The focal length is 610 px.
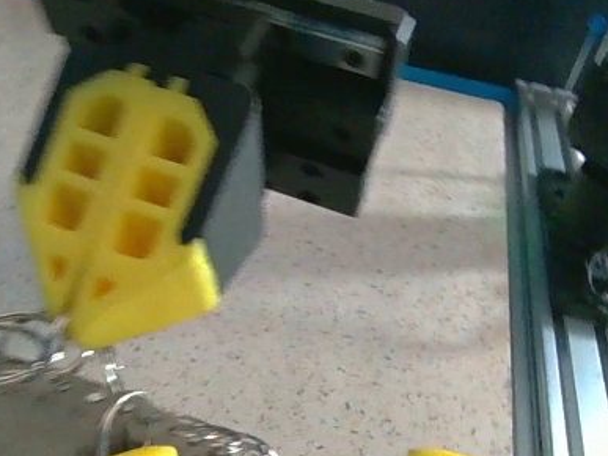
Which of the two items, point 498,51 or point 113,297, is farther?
point 498,51

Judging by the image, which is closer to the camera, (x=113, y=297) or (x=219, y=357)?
(x=113, y=297)

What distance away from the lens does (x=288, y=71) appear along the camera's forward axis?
6.68 inches

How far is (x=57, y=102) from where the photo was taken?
0.487 ft

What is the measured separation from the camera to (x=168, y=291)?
14.2 cm

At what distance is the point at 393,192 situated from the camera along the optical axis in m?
0.54

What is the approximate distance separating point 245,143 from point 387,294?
30.9 centimetres

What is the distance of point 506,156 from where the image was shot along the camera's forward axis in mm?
621

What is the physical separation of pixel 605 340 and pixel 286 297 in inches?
8.93

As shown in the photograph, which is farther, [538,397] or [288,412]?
[538,397]

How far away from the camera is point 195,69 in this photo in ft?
0.48

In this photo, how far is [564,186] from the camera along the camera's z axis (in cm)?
57.6

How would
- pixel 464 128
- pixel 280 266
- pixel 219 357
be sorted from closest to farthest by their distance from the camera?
pixel 219 357 < pixel 280 266 < pixel 464 128

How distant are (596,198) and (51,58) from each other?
1.796 feet

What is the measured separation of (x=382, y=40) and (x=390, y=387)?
26.2 cm

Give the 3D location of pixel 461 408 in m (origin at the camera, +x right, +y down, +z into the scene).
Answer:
(0.094, 0.108, 0.366)

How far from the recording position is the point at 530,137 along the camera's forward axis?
0.66 metres

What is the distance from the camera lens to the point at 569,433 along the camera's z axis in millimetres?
364

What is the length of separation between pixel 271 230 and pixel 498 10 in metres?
0.44

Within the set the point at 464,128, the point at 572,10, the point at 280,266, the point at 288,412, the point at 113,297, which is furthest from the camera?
the point at 572,10

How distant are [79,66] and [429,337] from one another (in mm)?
314

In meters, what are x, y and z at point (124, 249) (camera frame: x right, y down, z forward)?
(-0.043, 0.005, 0.144)

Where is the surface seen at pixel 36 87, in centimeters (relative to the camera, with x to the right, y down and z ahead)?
(-26.5, -13.9, 60.0)
